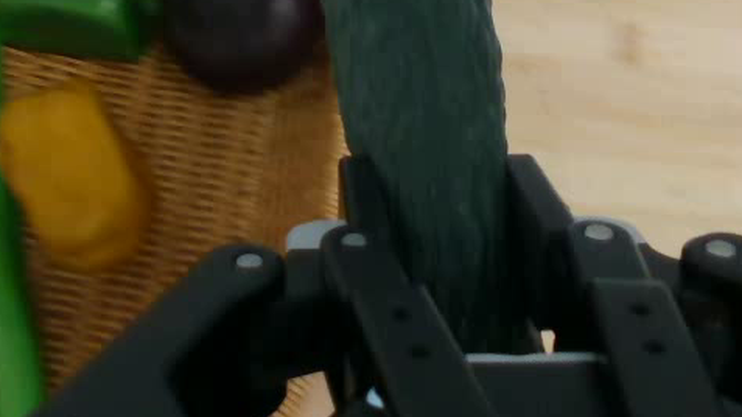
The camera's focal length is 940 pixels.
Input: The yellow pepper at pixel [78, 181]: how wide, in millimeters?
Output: About 51 millimeters.
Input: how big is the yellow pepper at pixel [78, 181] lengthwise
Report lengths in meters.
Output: About 0.084 meters.
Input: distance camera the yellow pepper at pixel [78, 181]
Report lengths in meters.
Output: About 0.397 meters.
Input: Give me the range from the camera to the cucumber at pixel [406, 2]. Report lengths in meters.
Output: About 0.185 meters.
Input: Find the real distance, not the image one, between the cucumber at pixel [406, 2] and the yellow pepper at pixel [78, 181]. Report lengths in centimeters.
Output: About 24.5 centimeters.
